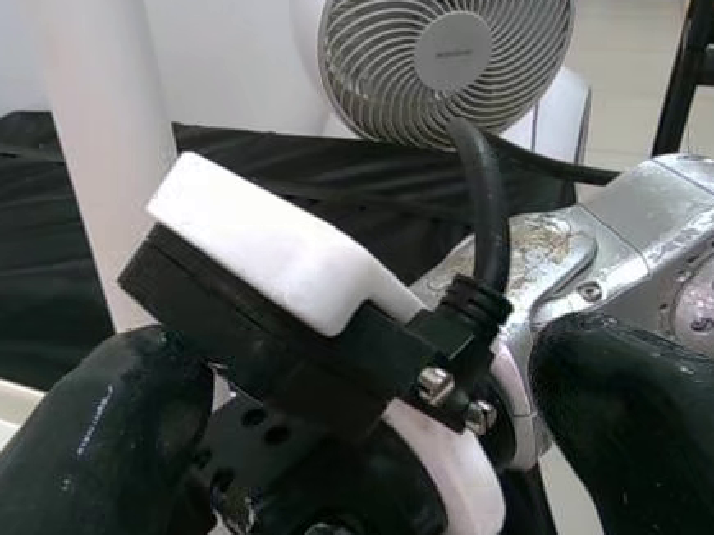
Input: Could you estimate how far the surface at (499, 233) is from the camera in centimeters? Return JSON.
Output: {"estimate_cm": 14.2}
Input: Is it more than 3.9 cm from the camera to the surface at (681, 366)? Return JSON.
Output: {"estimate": true}
Input: How far apart, point to point, are the surface at (327, 522) and the surface at (263, 460) in centimeters? Return JSON.
Output: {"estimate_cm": 1.7}
Input: Say the depth of the surface at (327, 522). I need it in centimeters. Return JSON.
Output: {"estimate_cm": 11.9}
Input: What's the spatial distance between the surface at (627, 401) and the surface at (114, 82) in centimeters? Return JSON.
Output: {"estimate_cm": 14.1}
Input: From where the camera sits, does the surface at (151, 163) lie nearer than the surface at (627, 401)? Return JSON.
Output: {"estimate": false}
Input: Determine the distance from the surface at (499, 233) to the surface at (151, 163). I need it in centimeters. Return JSON.
Output: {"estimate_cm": 9.6}
